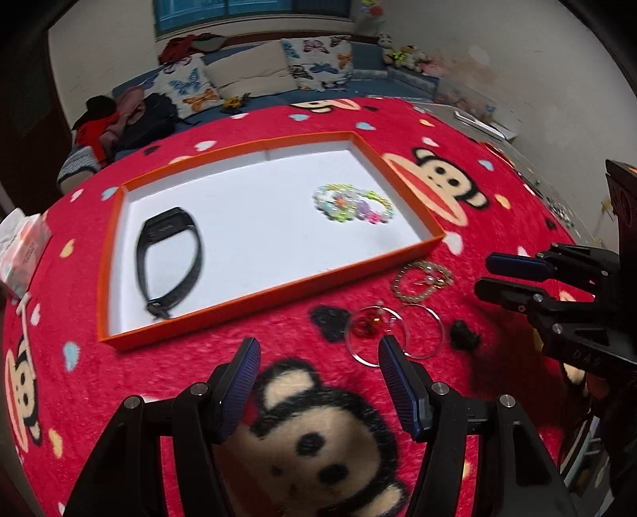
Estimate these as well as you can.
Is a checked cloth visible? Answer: No
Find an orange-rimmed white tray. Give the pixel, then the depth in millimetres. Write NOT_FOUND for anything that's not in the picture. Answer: <275, 292>, 161 mm
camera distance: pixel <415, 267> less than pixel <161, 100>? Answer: Yes
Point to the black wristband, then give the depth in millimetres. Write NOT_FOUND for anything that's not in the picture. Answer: <169, 262>, 192 mm
